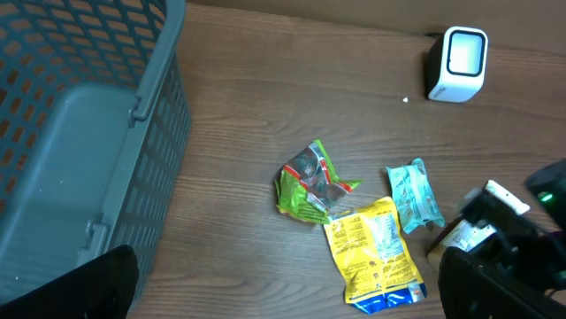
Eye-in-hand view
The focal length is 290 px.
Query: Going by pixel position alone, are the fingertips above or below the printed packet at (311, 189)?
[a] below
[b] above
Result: [a] below
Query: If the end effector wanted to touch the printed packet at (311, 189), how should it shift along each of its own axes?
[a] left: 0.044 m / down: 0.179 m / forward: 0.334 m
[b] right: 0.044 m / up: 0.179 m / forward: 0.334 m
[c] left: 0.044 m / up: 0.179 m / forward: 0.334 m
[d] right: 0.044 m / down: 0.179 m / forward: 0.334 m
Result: [d] right: 0.044 m / down: 0.179 m / forward: 0.334 m
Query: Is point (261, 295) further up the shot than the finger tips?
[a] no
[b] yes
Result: [a] no
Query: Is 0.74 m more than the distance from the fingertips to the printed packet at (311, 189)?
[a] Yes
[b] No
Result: [a] Yes
